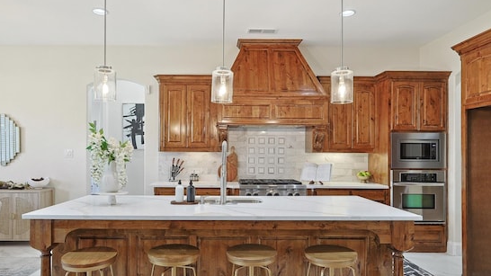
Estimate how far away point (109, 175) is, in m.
2.693
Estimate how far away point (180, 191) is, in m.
2.939
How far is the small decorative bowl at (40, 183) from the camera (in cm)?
508.6
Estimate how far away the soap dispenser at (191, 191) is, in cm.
296.7
